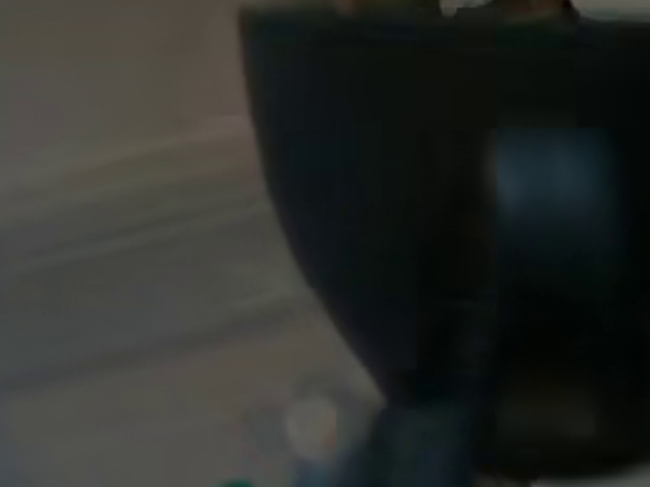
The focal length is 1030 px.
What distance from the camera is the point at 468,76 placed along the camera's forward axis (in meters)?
0.112

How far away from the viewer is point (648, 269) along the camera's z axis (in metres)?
0.116

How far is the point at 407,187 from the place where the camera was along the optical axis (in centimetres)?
12.0

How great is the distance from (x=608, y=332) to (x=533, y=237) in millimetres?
13

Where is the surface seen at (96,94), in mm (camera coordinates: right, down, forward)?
(-81, -54, 390)

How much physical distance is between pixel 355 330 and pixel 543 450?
0.103ft

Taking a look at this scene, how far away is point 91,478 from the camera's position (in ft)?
1.696

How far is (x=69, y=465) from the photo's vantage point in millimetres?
508

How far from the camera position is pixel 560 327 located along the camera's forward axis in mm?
106

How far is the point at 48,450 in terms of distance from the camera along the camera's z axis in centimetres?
49.9

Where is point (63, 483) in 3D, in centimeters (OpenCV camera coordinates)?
(-12.3, 11.5, 51.9)

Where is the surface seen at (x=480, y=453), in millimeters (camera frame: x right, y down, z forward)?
(13, 18, 85)

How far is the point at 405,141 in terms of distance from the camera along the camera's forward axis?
4.65 inches

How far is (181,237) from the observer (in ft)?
1.370
